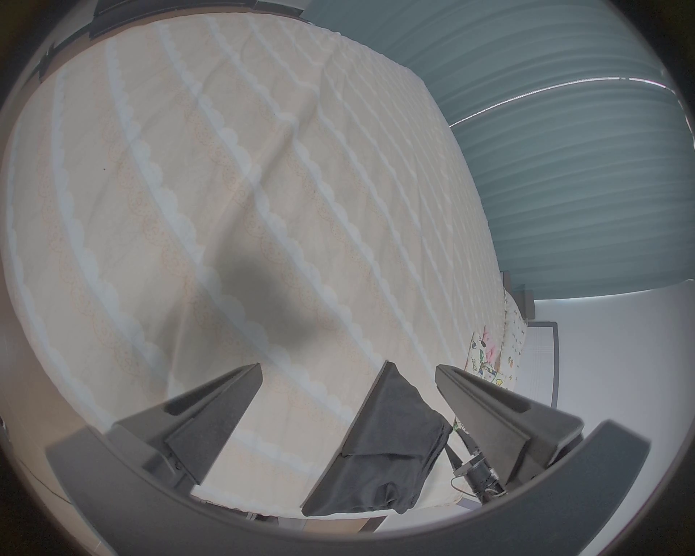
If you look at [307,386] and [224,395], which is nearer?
[224,395]

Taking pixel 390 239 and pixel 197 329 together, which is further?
pixel 390 239

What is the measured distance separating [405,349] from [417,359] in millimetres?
47

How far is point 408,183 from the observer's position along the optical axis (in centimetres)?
31.7

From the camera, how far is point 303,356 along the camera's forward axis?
0.17 m

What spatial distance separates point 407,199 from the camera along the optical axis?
30.7 cm

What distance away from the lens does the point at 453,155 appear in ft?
2.08

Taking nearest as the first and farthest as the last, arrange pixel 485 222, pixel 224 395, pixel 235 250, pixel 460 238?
pixel 224 395, pixel 235 250, pixel 460 238, pixel 485 222

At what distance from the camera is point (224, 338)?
124 mm

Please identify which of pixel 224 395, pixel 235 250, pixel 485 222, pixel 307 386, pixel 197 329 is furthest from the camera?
pixel 485 222

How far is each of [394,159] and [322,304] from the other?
28.6cm

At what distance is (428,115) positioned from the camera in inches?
20.72

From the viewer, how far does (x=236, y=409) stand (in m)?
0.07

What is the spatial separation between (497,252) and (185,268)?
6.250ft

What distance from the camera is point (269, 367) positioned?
0.471 ft

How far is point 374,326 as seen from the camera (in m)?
0.23

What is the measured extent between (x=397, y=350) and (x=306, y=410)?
0.15 meters

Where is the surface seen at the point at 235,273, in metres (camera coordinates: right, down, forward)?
(-0.086, -0.003, 0.134)

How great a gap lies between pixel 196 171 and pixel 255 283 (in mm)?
106

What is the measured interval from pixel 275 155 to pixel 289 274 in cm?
11.9

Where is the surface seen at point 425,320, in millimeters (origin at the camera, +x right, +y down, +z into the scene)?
(141, 74, 314)

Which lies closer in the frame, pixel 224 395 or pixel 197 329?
pixel 224 395

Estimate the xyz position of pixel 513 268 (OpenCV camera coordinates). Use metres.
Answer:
(1.500, -0.085, 1.339)
